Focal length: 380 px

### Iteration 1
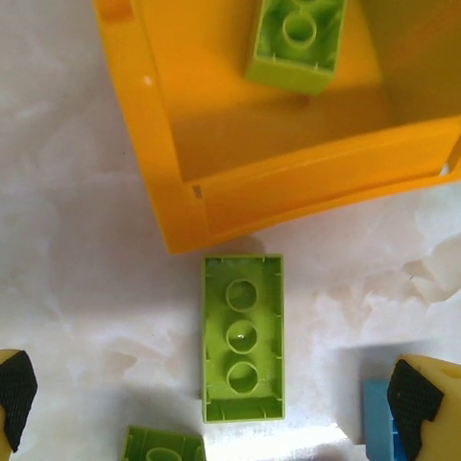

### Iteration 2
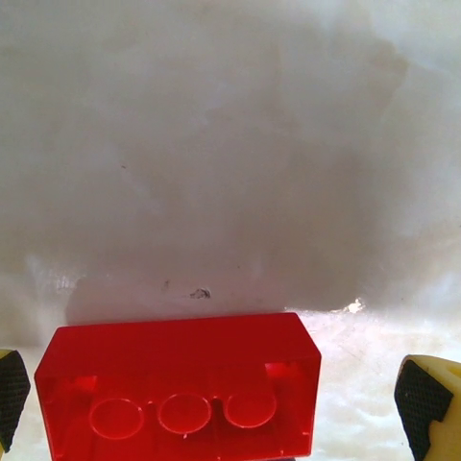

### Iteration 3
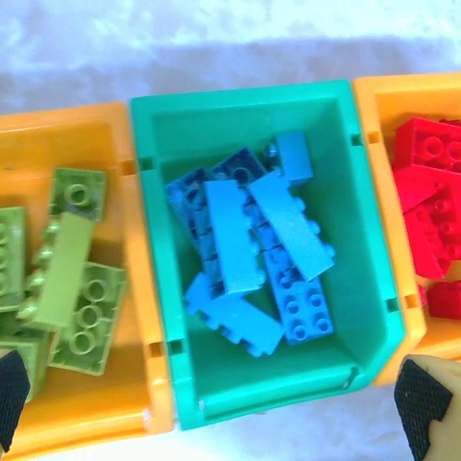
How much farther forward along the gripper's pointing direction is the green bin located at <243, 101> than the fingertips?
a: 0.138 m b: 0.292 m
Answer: a
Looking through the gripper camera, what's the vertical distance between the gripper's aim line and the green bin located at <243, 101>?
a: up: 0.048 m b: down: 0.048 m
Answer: a
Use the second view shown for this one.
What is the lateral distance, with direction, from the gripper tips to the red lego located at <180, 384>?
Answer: left: 0.007 m
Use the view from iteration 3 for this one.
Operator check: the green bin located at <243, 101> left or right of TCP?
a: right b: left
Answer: a
